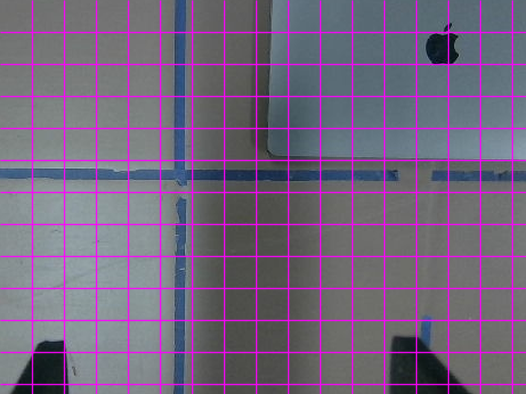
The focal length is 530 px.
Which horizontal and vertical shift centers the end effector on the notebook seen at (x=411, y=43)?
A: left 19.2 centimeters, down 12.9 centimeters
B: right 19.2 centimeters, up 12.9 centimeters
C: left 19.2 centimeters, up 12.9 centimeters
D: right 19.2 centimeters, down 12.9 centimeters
B: right 19.2 centimeters, up 12.9 centimeters
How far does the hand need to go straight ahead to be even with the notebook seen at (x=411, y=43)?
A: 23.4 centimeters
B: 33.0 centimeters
B: 33.0 centimeters
